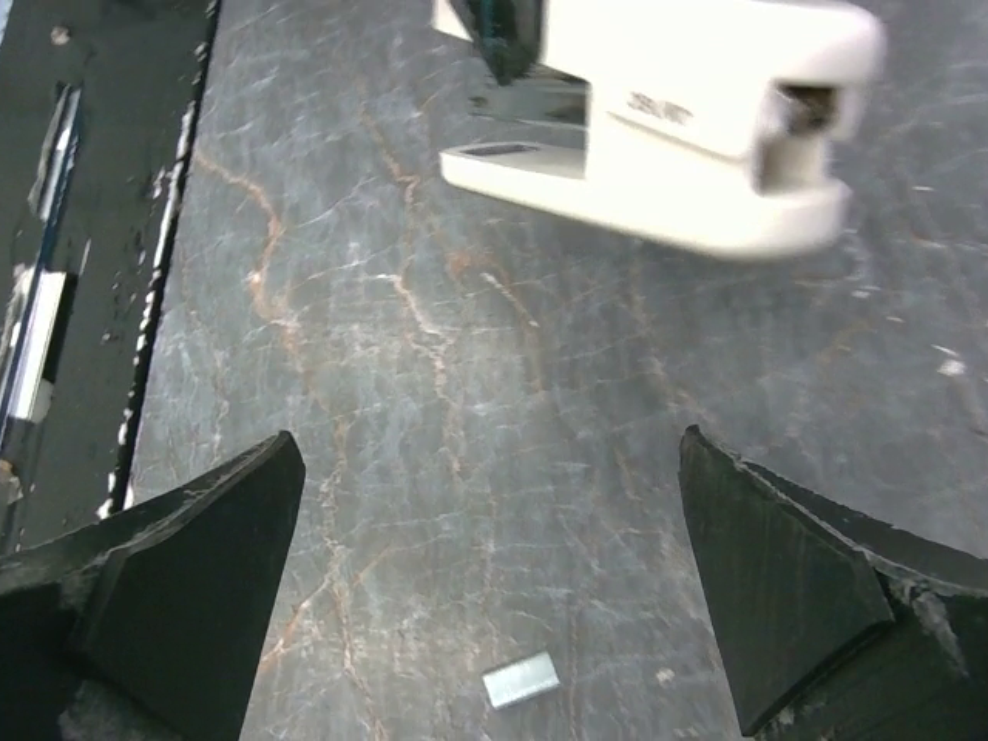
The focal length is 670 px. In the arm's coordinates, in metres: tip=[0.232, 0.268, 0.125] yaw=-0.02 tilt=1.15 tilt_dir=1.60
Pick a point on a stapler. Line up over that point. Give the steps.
Stapler: pixel (709, 88)
Where the gripper would land: (519, 491)
Gap right in the image ≈ 0.039 m
Gap up in the image ≈ 0.045 m
Image right, in the arm's axes = (cos(yaw), sin(yaw)) = (cos(-0.02), sin(-0.02)) = (1.000, -0.020)
Image up, in the arm's axes = (-sin(yaw), cos(yaw)) = (0.020, 1.000)
Move = gap right × image right + gap up × image up = 0.039 × (1.000, -0.020) + 0.045 × (0.020, 1.000) = (0.040, 0.044) m
New position = tip + move = (0.232, 0.268) + (0.040, 0.044) = (0.272, 0.312) m
Length of the move = √(0.040² + 0.044²) = 0.059 m
Lined up before moving (within 0.02 m)? 0.059 ≥ 0.02, so no
